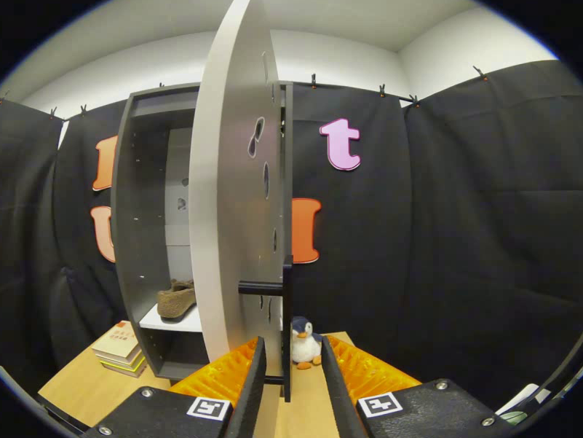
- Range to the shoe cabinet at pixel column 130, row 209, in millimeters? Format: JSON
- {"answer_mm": 462}
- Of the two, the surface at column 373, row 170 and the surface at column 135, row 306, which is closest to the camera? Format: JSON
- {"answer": "surface at column 135, row 306"}
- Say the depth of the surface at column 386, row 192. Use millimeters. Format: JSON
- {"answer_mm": 1052}
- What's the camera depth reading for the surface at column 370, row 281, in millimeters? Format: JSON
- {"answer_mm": 1052}
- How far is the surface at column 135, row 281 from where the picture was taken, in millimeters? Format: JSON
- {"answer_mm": 454}
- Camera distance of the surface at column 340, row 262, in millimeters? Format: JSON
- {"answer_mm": 1046}
